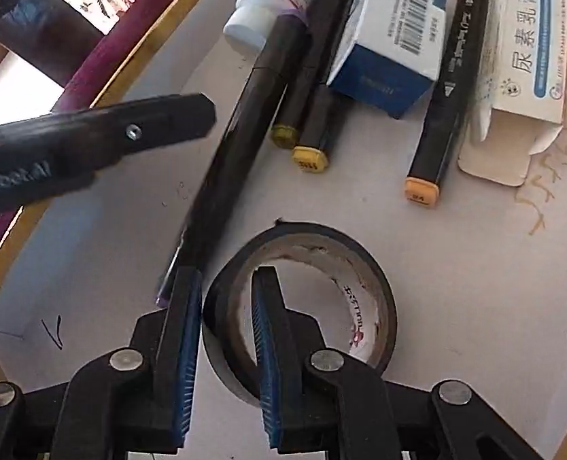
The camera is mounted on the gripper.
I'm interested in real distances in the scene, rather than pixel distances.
**Now find how far the spot at (99, 183) is from the spot at (42, 317). Use a full sentence.**
The direct distance between the spot at (42, 317) and the spot at (99, 183) works out to 8.1 centimeters.

**Is distance camera to the spot at (191, 373) smaller than 20 centimeters? True or false?**
true

**Along the camera's optical axis, how much farther is the spot at (212, 0) than the spot at (461, 18)? Use a full sentence.**
The camera's distance to the spot at (212, 0) is greater than its distance to the spot at (461, 18) by 5.7 centimeters.

